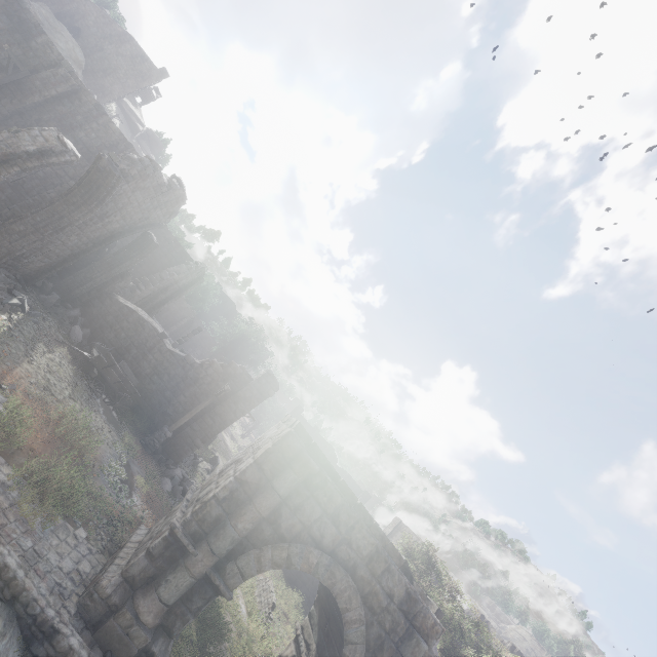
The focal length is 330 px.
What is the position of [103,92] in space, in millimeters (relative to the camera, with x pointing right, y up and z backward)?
(-31767, 33215, -46312)

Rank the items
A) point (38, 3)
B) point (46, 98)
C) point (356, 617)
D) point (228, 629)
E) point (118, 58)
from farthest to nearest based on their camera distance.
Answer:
point (118, 58) > point (38, 3) > point (46, 98) > point (228, 629) > point (356, 617)

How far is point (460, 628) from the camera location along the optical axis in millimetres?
17312

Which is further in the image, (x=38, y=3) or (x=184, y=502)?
(x=38, y=3)

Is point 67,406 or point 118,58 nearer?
point 67,406

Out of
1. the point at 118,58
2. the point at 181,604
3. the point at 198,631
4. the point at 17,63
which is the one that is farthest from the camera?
the point at 118,58

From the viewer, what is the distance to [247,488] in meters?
8.50

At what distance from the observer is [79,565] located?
7828 millimetres

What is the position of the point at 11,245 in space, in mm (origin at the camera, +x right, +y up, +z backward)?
(-10424, 2720, -10812)

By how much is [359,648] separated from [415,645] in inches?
59.8

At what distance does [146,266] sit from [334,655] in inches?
1080

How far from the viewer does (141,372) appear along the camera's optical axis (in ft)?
57.9

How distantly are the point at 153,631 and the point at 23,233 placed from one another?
12216 mm

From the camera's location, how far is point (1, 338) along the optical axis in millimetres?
10172

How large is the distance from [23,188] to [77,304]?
6.57 metres

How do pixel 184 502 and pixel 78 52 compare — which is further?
pixel 78 52

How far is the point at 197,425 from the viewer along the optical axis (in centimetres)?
1808

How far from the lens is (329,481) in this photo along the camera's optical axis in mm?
9023

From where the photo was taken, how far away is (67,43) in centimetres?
3919

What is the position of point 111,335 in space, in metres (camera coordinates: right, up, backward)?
(-11.47, -0.35, -17.36)

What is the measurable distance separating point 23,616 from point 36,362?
25.6 ft

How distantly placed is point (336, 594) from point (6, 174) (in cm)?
1363

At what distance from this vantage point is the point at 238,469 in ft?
29.2
